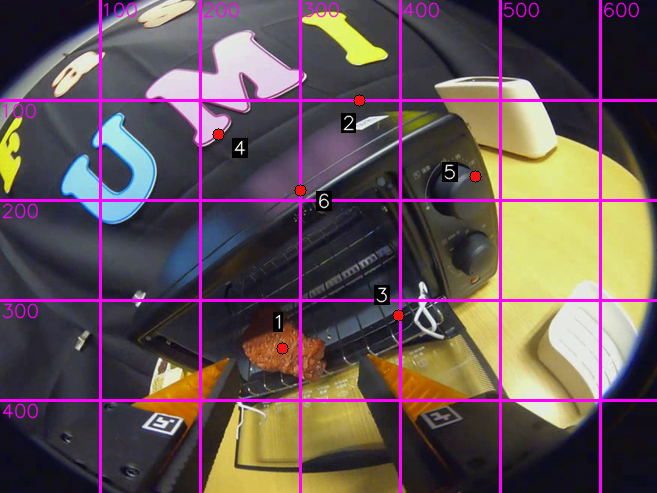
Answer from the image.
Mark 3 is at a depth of 8 in.
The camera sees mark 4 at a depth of 21 in.
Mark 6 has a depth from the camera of 5 in.
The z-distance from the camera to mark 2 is 22 in.
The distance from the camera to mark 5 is 5 in.
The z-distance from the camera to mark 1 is 7 in.
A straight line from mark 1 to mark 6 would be 6 in long.
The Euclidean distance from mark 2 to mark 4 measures 15 in.
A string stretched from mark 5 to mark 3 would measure 6 in.
